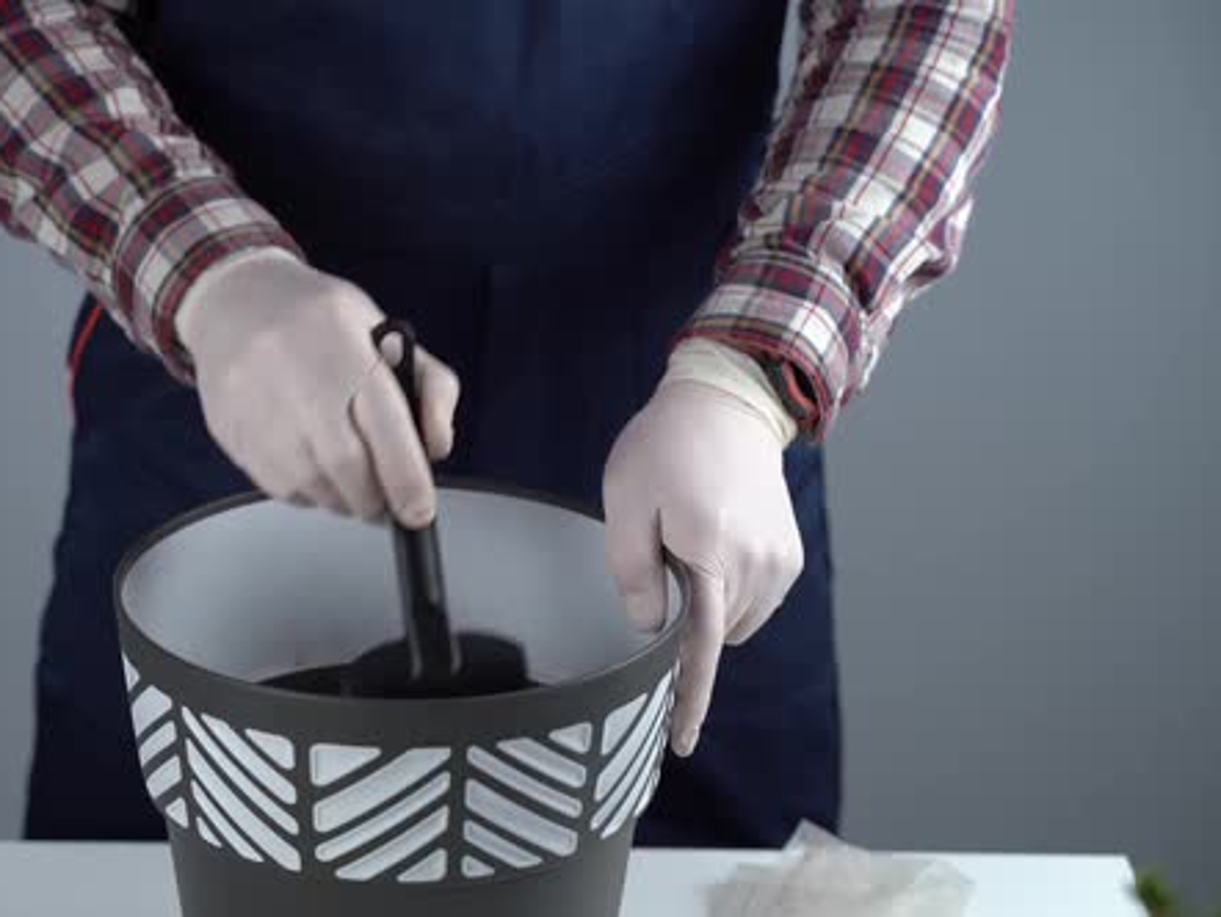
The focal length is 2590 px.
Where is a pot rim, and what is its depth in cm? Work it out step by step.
Location: (401, 702)
Edges: (114, 592), (683, 620)
Apparent size = sqrt((683 - 114)^2 + (620 - 592)^2) = 570 px
Actual size ≈ 23.7 cm
Depth = focal length * actual size / apparent size = 2590 * 23.7 / 570 = 107.7 cm
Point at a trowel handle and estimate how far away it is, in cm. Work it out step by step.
Location: (418, 548)
Edges: (396, 319), (432, 680)
Apparent size = sqrt((432 - 396)^2 + (680 - 319)^2) = 363 px
Actual size ≈ 15.7 cm
Depth = focal length * actual size / apparent size = 2590 * 15.7 / 363 = 112.0 cm
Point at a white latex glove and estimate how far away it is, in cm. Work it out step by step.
Location: (703, 523)
Edges: (694, 747), (697, 382)
Apparent size = sqrt((697 - 694)^2 + (747 - 382)^2) = 365 px
Actual size ≈ 18.0 cm
Depth = focal length * actual size / apparent size = 2590 * 18.0 / 365 = 127.7 cm
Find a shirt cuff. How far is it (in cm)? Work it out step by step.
Location: (186, 258)
Edges: (133, 327), (236, 186)
Apparent size = sqrt((236 - 133)^2 + (327 - 186)^2) = 175 px
Actual size ≈ 9.1 cm
Depth = focal length * actual size / apparent size = 2590 * 9.1 / 175 = 134.7 cm
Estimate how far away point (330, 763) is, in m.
1.03
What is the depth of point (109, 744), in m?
1.69
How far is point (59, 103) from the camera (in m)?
1.41
